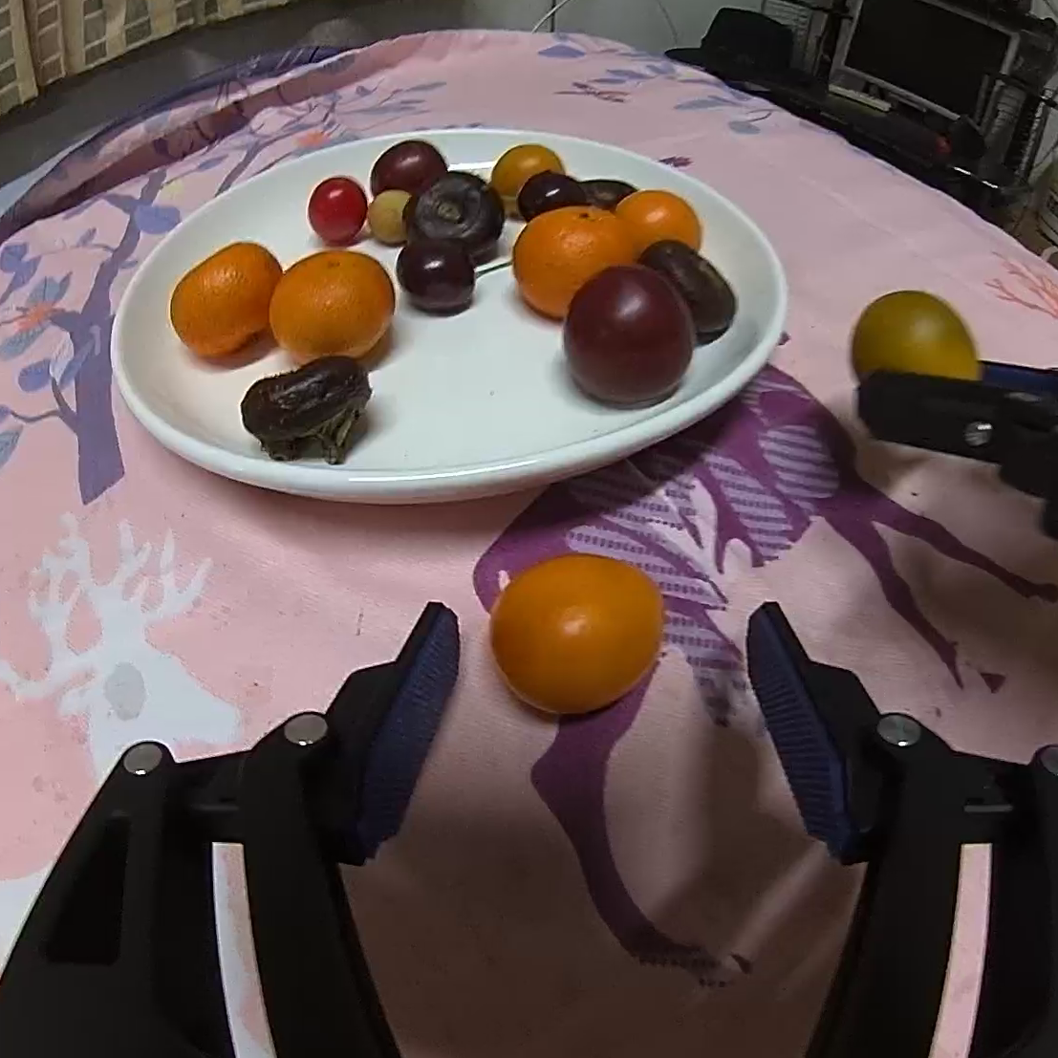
Suppose the yellow-green round fruit near column 908, row 330 stays put and the small orange near column 579, row 623 is blown away from it. Would the small orange near column 579, row 623 drift to the right in the photo?
no
Taking error as where the robot ended minus where it should be, in image x increasing rightward: if it should be at the yellow-green round fruit near column 908, row 330 but ended at the small orange near column 579, row 623, is the error positive or negative?
negative
Ranking the objects by how close they appear to the image's bottom edge, closest first, does the small orange near column 579, row 623 rank above the yellow-green round fruit near column 908, row 330?
yes
If you scatter-plot the objects' pixel coordinates on matplotlib's default y-up axes without inverting them, which of the yellow-green round fruit near column 908, row 330 or the small orange near column 579, row 623 is plotted lower?
the yellow-green round fruit
